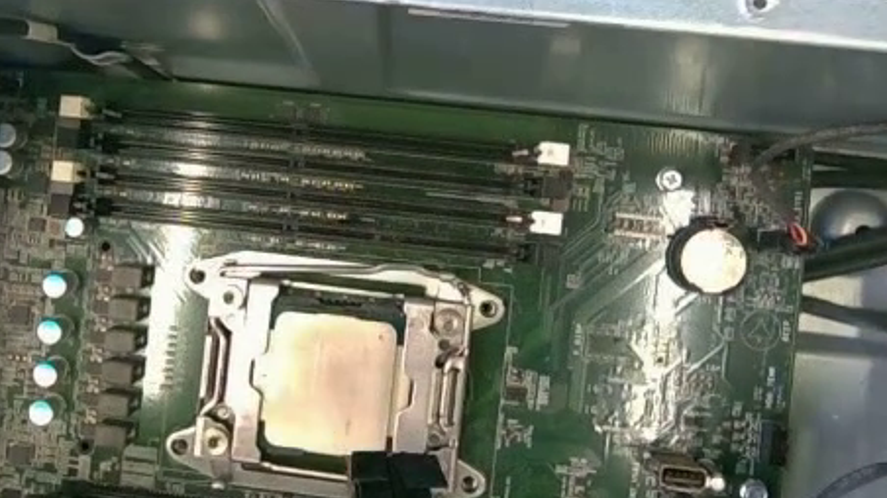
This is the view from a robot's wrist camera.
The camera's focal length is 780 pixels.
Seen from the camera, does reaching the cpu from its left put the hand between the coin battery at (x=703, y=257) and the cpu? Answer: no
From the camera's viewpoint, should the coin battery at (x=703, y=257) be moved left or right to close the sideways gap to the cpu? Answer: left
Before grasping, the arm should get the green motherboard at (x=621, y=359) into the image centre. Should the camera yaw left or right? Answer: right
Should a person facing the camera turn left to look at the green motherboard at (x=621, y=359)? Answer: yes
